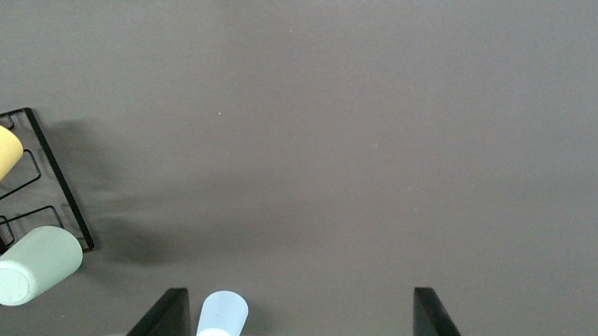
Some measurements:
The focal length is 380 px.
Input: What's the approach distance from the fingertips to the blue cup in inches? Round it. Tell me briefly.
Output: 15 inches from the fingertips.
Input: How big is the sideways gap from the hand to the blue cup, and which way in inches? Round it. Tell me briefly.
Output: Best guess: 5 inches to the left.
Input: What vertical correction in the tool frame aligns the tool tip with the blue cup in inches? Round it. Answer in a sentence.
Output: It's 8 inches down.
